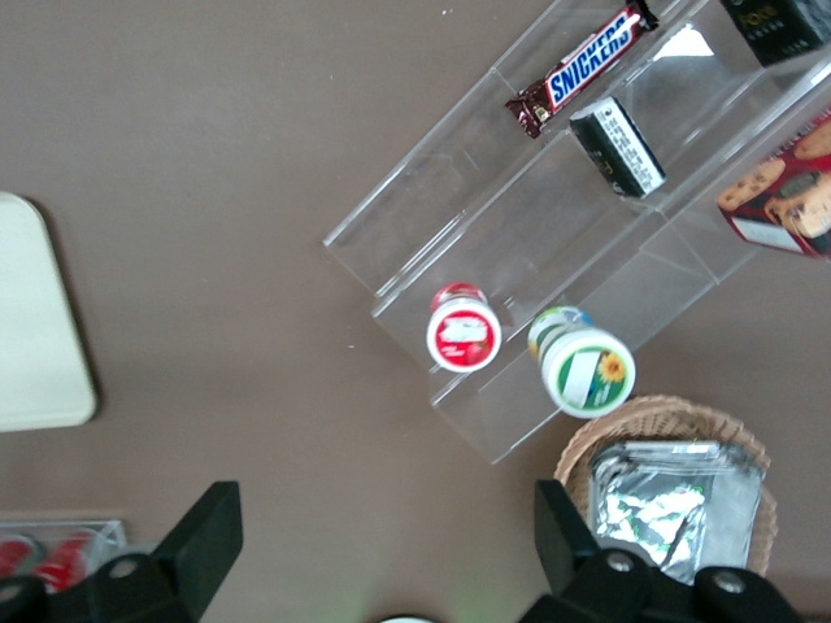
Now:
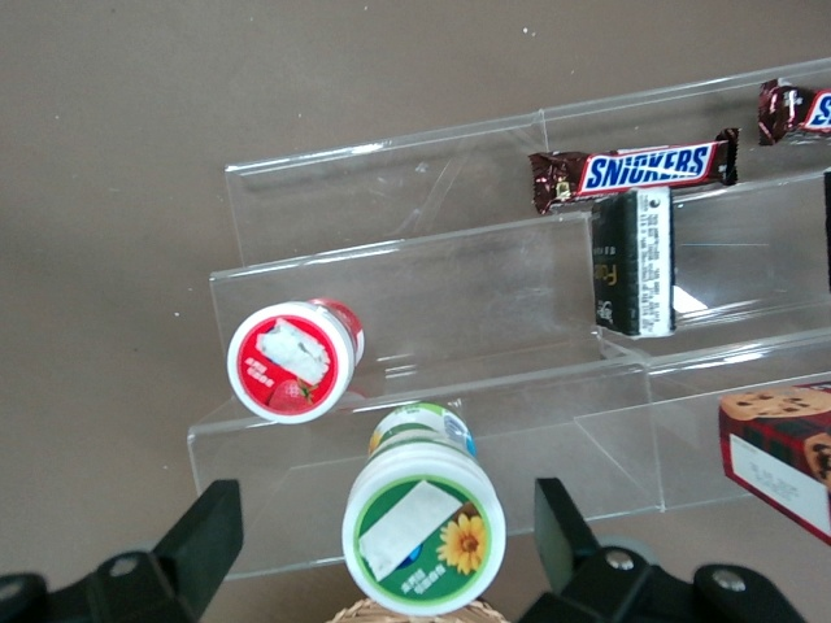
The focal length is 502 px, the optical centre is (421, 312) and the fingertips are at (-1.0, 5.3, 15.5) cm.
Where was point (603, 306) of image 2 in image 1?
[614, 185]
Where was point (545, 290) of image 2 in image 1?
[572, 192]
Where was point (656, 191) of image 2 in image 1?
[605, 104]
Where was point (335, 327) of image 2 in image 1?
[474, 304]
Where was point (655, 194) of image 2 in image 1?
[605, 106]
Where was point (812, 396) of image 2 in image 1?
[769, 169]
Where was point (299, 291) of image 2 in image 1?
[425, 290]
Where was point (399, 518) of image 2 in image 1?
[575, 375]
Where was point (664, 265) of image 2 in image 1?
[636, 144]
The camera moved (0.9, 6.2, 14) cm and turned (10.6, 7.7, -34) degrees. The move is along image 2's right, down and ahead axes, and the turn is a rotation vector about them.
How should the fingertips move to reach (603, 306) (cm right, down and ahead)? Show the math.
Match in image 1: (614, 185)
Lens distortion: small
Without the rotation = (614, 185) rotated by (-10.6, -7.7, 34) degrees = (551, 381)
Disparity in y = 381 - 306 = 75 px
Pixels from centre = 381 - 312 = 69 px
Depth = (focal length * move down - pixels from centre * move ahead) / disparity = (502 * 6.2 - 69 * 14) / 75 = (3112.4 - 966) / 75 = 2146.4 / 75 = 28.6 cm
Right of the camera = (x - centre x) * depth / focal length = (603 - 421) * 28.6 / 502 = 10.4 cm
Down from the camera = (y - centre y) * depth / focal length = (306 - 312) * 28.6 / 502 = -0.3 cm
From the fingertips = (right, down, depth) - fingertips = (10.4, -0.3, 28.6) - (-1.0, 5.3, 15.5) = (11.4, -5.6, 13.1) cm
Between the fingers? no
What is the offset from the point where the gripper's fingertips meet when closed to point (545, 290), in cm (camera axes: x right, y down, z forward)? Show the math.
Match in image 1: (572, 192)
Lens distortion: small
Without the rotation = (572, 192) rotated by (-10.6, -7.7, 34) degrees = (516, 365)
Disparity in y = 365 - 290 = 75 px
Pixels from centre = 365 - 312 = 53 px
Depth = (focal length * move down - pixels from centre * move ahead) / disparity = (502 * 6.2 - 53 * 14) / 75 = (3112.4 - 742) / 75 = 2370.4 / 75 = 31.6 cm
Right of the camera = (x - centre x) * depth / focal length = (545 - 421) * 31.6 / 502 = 7.8 cm
Down from the camera = (y - centre y) * depth / focal length = (290 - 312) * 31.6 / 502 = -1.4 cm
From the fingertips = (right, down, depth) - fingertips = (7.8, -1.4, 31.6) - (-1.0, 5.3, 15.5) = (8.8, -6.7, 16.1) cm
Between the fingers? no
